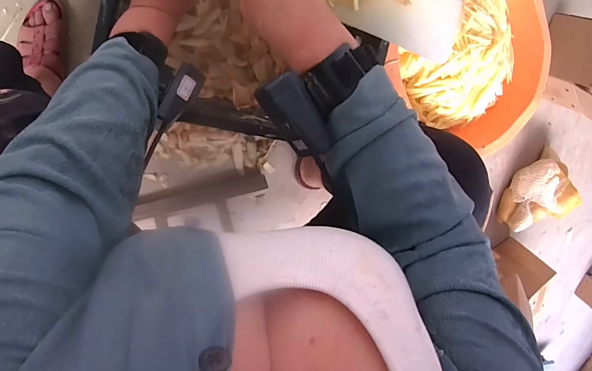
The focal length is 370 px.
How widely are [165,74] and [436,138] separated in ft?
0.921

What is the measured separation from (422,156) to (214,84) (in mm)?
342

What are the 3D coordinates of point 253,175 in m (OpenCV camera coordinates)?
(-0.089, -0.021, 0.770)

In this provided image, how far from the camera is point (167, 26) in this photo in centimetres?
32.5

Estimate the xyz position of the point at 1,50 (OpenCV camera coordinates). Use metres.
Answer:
(-0.364, -0.172, 0.331)

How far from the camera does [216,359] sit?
14.7 cm

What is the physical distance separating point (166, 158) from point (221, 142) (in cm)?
11.4

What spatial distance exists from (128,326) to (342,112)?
21.8 cm

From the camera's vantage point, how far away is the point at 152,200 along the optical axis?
27.88 inches

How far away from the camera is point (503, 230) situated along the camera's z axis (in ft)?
3.885

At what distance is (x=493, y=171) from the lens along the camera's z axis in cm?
104.4

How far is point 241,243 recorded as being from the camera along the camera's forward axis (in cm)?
22.1

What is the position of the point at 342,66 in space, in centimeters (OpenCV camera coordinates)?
(3.8, -9.0, 27.3)

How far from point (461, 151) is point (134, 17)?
14.32 inches

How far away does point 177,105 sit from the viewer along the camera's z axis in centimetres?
32.9

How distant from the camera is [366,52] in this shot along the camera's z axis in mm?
291

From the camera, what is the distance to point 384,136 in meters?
0.285
